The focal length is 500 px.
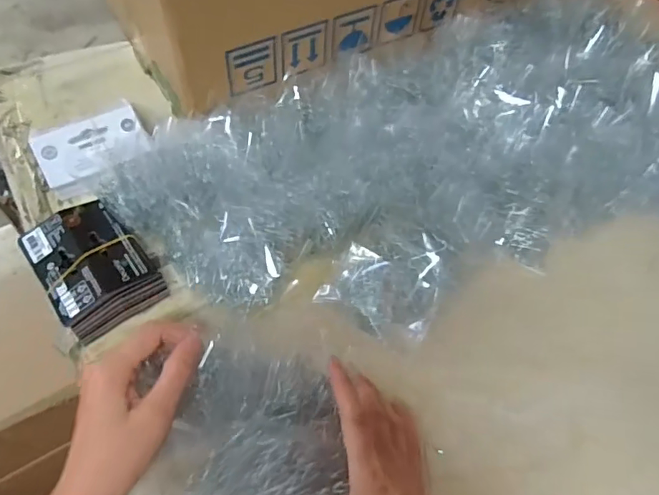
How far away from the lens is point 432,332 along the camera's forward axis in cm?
42.3

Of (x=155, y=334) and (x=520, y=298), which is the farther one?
(x=520, y=298)

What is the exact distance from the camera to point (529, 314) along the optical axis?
0.450 metres

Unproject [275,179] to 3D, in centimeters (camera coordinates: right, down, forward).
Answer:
(-4.6, -5.9, 42.9)

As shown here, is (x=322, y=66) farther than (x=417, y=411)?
Yes

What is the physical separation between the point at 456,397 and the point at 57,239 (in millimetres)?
352

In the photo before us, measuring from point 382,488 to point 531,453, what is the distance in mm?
147

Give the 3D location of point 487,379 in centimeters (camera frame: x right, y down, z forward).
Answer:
(13.0, 10.8, 41.2)

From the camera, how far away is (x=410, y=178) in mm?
458

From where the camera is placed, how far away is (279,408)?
34.6cm

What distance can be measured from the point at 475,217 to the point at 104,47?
0.488 metres

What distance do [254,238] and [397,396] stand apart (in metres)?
0.173

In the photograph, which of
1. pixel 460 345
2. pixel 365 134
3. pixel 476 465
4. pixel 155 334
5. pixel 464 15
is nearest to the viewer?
pixel 155 334

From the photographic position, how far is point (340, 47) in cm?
52.8

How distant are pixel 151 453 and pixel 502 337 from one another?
29.4cm

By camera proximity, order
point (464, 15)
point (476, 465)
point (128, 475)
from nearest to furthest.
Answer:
point (128, 475), point (476, 465), point (464, 15)

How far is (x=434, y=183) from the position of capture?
18.01 inches

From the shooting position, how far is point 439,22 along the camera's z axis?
1.912 ft

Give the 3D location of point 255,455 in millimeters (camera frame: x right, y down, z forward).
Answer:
(-47, 132, 319)

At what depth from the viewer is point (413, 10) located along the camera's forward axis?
0.546 m

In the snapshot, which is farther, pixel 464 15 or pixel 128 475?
pixel 464 15

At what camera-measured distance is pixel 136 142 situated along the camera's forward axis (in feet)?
1.509

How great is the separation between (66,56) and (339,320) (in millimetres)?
462
